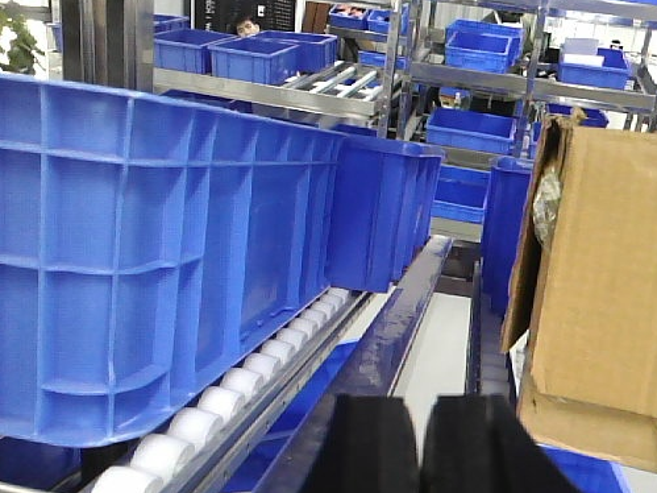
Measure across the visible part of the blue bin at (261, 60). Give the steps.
Real size ≈ 35.6 cm
Edge pixels: (210, 52), (297, 67)
Apparent size = sqrt((297 - 210)^2 + (67 - 52)^2) = 88 px
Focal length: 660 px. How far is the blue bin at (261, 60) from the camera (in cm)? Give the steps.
Depth = focal length * real size / apparent size = 660 * 35.6 / 88 = 267.0 cm
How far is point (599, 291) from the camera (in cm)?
37.4
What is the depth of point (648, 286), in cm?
36.8
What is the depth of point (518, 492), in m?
0.08
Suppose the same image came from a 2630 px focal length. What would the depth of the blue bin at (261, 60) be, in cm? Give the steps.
Depth = focal length * real size / apparent size = 2630 * 35.6 / 88 = 1064.0 cm
